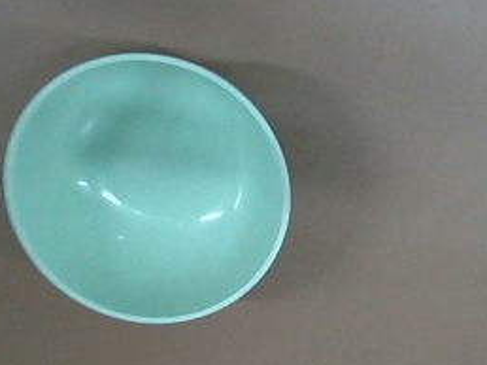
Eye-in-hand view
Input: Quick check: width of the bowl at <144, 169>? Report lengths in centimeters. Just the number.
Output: 13.6
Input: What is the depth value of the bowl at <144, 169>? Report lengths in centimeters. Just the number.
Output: 39.0
